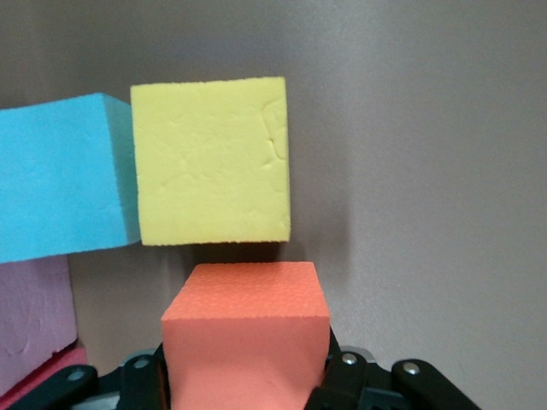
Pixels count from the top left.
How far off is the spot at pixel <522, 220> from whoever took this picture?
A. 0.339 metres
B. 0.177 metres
B.

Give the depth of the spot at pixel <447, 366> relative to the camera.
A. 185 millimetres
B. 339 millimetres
A.

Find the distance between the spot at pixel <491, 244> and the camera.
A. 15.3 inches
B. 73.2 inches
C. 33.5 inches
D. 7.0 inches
D.

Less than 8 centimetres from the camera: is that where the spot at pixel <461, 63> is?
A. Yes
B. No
B.

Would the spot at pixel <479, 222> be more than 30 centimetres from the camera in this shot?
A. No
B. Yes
A.

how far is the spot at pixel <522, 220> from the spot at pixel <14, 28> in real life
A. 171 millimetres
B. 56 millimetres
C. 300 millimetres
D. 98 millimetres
C.

